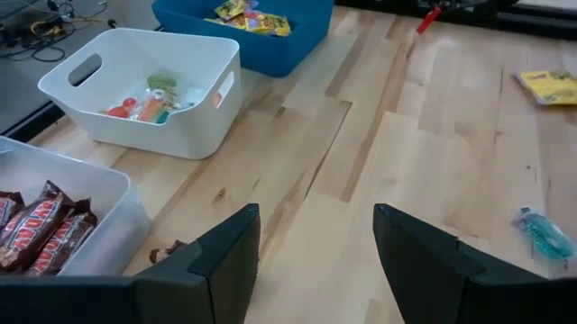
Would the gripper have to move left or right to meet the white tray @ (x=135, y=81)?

Left

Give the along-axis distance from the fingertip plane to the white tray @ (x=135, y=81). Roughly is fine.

0.34 meters

